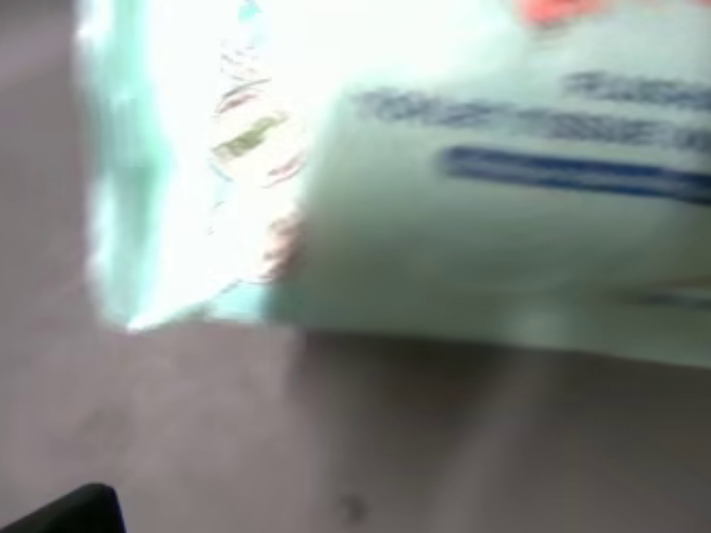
From the lens, point (x=613, y=168) is about 3.7 inches away.
Of the two, point (x=386, y=461) and point (x=382, y=61), the farther is point (x=386, y=461).
In camera coordinates, point (x=183, y=435) has a depth of 5.4 inches.
From where the picture was taken, point (x=386, y=7) is about 3.7 inches away.
In this image, the depth of point (x=56, y=279) is roughly 5.3 inches.
The photo places point (x=585, y=240) at a depth of 3.9 inches.
